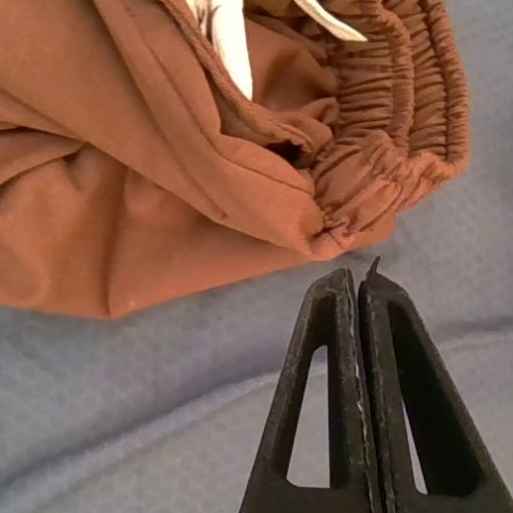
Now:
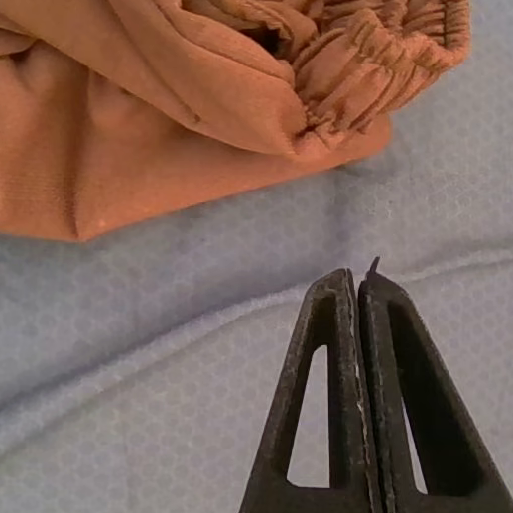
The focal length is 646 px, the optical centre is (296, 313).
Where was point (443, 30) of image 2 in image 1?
[445, 141]
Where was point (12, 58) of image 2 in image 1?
[64, 159]
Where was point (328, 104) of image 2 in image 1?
[343, 211]
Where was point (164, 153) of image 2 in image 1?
[191, 241]
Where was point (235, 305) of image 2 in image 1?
[248, 378]
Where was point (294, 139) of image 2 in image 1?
[311, 240]
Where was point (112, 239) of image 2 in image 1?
[138, 316]
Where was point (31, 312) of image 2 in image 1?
[61, 381]
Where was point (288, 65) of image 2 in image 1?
[309, 177]
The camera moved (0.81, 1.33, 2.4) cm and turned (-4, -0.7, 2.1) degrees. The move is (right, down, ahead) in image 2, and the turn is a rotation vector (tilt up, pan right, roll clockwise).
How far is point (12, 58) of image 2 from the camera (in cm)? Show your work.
Same point in image 1: (64, 159)
Lens distortion: small
Corrected for the turn = (64, 159) rotated by (4, 0.7, -2.1) degrees = (62, 120)
Parallax in y = 120 - 58 = 62 px
Pixels from centre = 120 - 313 = -193 px
Depth = (focal length * move down - pixels from centre * move ahead) / parallax = (646 * 1.33 - (-193) * 2.4) / 62 = (859.18 - (-463.2)) / 62 = 1322.38 / 62 = 21.3 cm
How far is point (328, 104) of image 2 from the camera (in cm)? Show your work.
Same point in image 1: (343, 211)
Lens distortion: small
Corrected for the turn = (343, 211) rotated by (4, 0.7, -2.1) degrees = (347, 162)
Parallax in y = 162 - 104 = 58 px
Pixels from centre = 162 - 313 = -151 px
Depth = (focal length * move down - pixels from centre * move ahead) / parallax = (646 * 1.33 - (-151) * 2.4) / 58 = (859.18 - (-362.4)) / 58 = 1221.58 / 58 = 21.1 cm
